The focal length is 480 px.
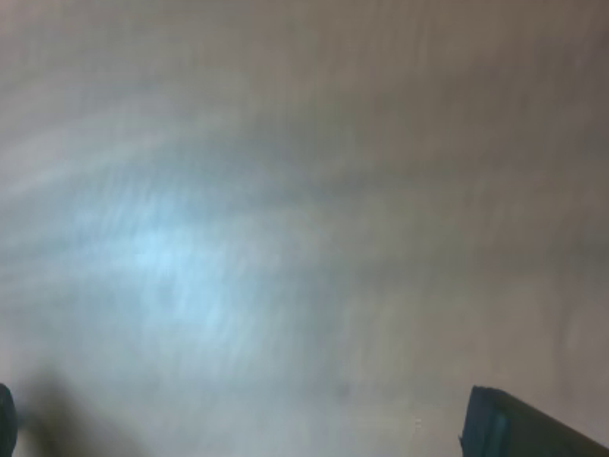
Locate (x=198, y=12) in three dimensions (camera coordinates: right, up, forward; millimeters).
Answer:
(-64, 131, 284)

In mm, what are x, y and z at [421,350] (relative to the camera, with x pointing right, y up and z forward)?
(55, -58, 232)

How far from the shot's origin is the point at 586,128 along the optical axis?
21.1 centimetres

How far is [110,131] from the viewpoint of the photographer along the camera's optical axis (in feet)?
1.014

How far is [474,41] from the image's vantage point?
0.227 meters

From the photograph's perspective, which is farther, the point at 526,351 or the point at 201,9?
the point at 201,9

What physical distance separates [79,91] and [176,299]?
0.165 metres

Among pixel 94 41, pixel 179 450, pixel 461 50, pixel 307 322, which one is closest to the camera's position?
pixel 461 50

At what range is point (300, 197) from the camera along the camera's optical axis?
0.257 m

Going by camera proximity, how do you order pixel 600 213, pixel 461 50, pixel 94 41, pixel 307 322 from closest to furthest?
pixel 600 213
pixel 461 50
pixel 307 322
pixel 94 41

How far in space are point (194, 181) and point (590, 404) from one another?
222mm

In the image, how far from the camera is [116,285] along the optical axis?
0.304 meters

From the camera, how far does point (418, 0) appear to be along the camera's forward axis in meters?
0.237

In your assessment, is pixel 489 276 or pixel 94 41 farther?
pixel 94 41

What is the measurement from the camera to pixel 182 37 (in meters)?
0.289

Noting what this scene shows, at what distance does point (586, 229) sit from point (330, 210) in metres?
0.110

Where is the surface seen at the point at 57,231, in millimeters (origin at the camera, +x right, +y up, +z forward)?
(-179, -2, 326)

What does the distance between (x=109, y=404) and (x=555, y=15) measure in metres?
0.328

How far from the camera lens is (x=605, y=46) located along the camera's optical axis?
0.686 feet

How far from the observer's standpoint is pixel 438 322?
0.230 metres

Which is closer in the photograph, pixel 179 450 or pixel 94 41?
pixel 179 450

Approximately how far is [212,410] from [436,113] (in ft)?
0.665

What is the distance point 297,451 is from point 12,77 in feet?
1.124
